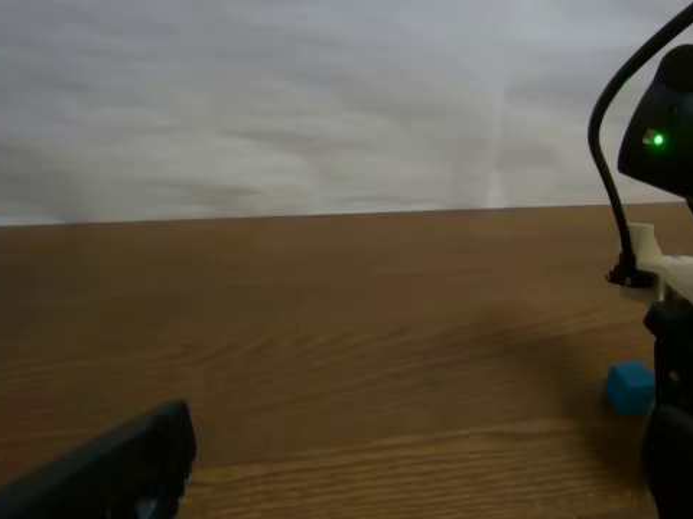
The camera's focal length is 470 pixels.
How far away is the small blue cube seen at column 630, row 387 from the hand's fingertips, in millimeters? 290 millimeters
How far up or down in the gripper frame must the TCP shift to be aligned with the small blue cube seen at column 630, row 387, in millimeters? 157 millimeters down
